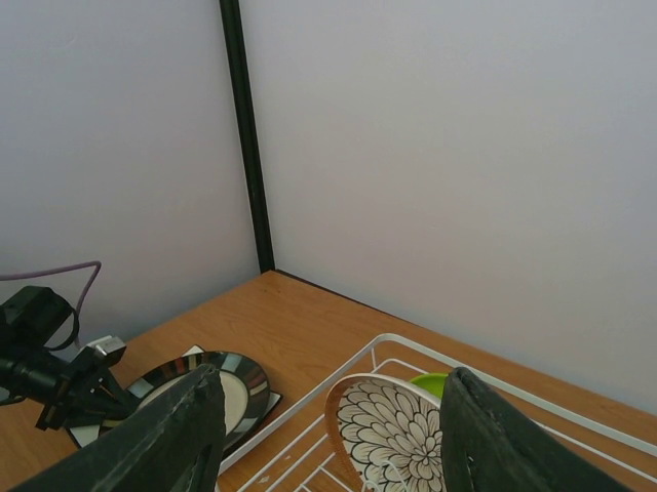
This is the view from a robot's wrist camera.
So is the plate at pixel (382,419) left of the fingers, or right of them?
Right
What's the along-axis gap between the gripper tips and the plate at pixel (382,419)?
19.5 centimetres
